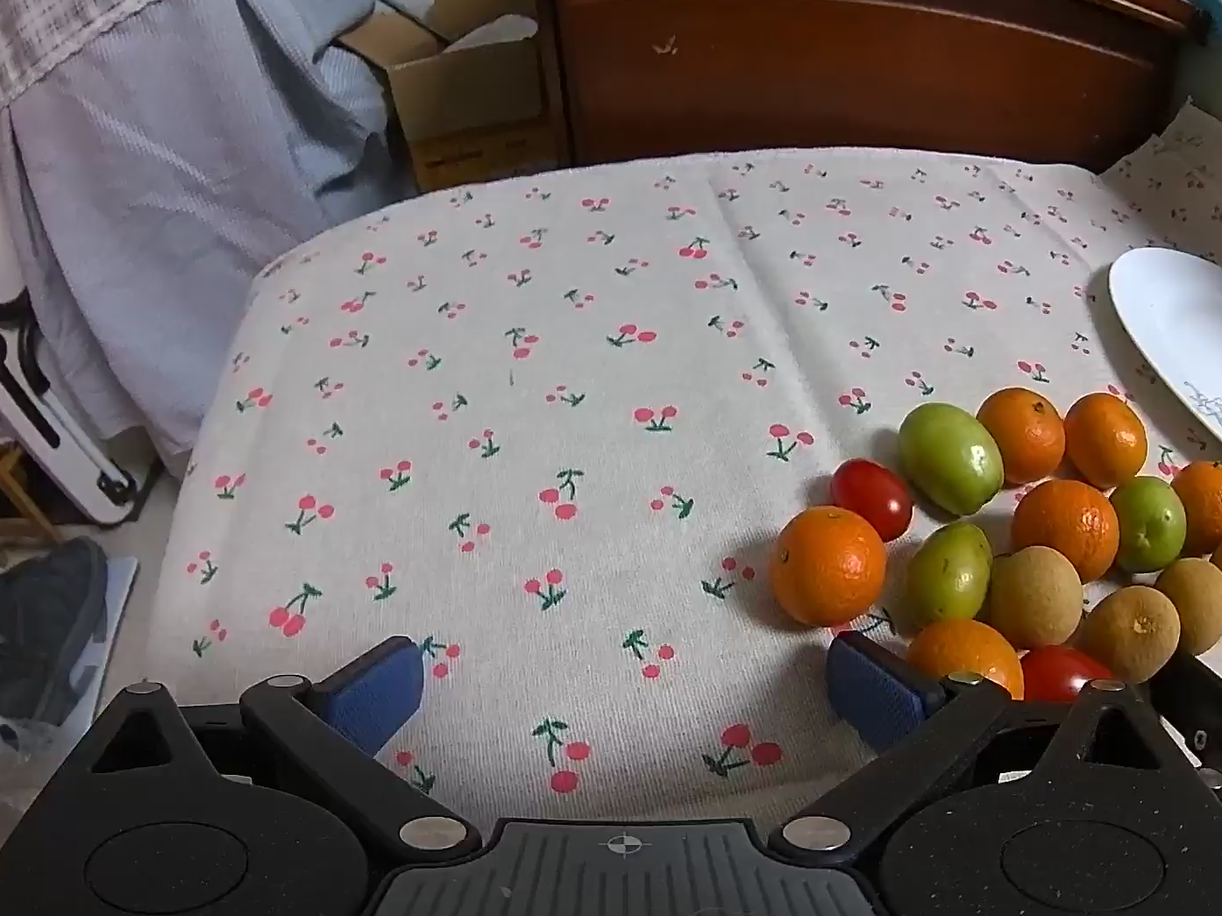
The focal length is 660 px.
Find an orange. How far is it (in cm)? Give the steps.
Pixel: (828, 566)
Edge pixels: (825, 627), (830, 505)
Size in the image = √((830 - 825)² + (627 - 505)²) = 122 px
Actual size ≈ 2.9 cm
Depth = focal length × actual size / size in the image = 660 × 2.9 / 122 = 15.7 cm
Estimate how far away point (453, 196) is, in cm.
32.4
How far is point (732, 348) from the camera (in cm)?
23.1
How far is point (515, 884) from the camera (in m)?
0.053
